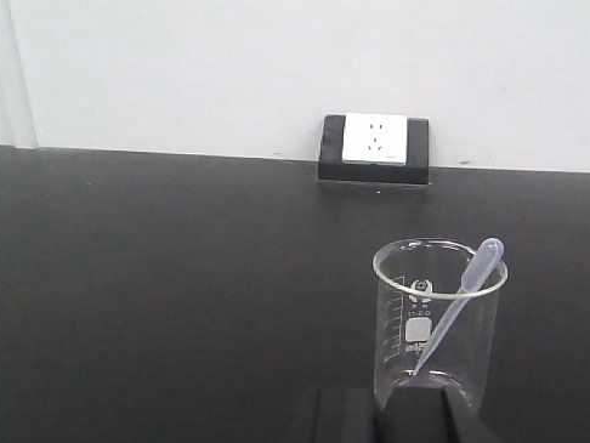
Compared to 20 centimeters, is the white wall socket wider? no
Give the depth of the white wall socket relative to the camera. 80.1 centimeters
